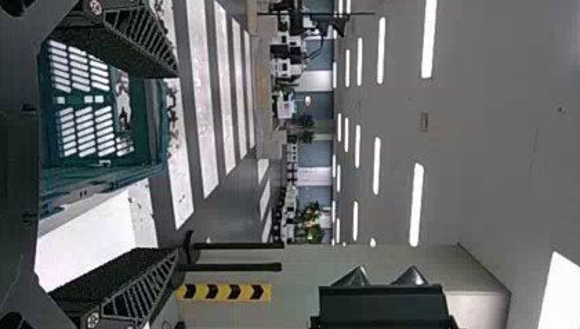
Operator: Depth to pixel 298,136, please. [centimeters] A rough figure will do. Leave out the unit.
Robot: 1205
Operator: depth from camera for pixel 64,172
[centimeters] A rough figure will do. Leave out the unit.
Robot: 36
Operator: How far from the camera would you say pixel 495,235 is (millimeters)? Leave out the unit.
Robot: 2511
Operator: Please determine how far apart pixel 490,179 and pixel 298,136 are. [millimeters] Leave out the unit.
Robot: 9681
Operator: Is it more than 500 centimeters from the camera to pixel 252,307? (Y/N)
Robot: N
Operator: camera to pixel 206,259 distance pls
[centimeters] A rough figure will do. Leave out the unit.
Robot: 298
